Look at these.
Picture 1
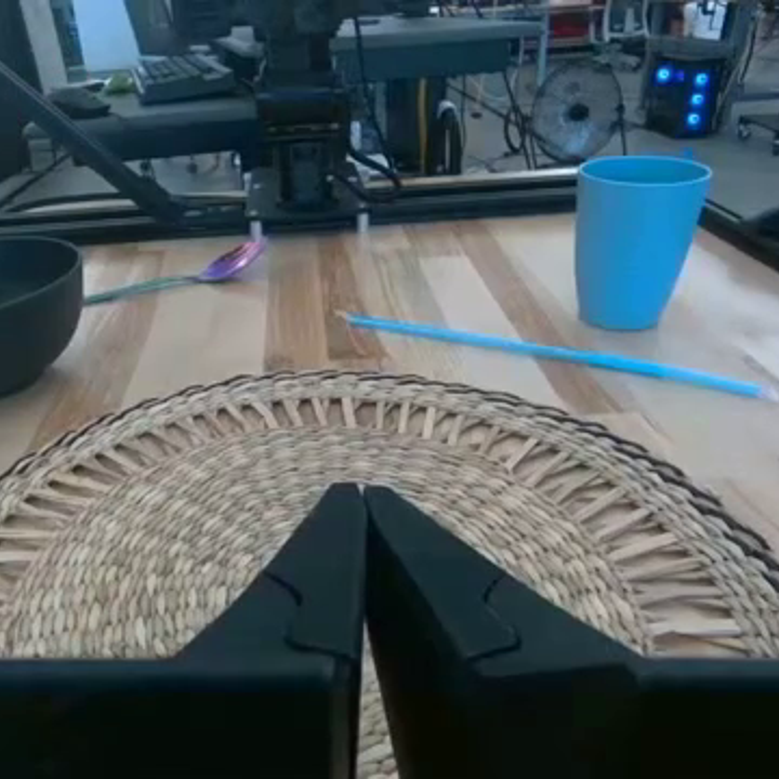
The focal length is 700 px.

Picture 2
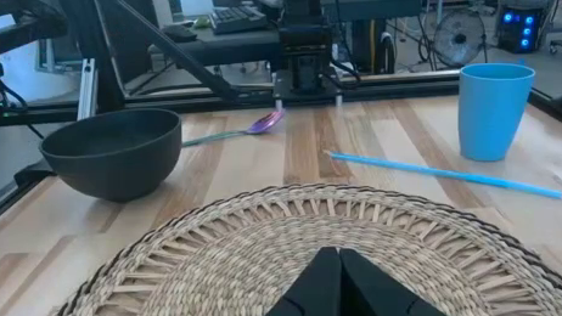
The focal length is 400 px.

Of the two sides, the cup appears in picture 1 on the right.
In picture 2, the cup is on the right.
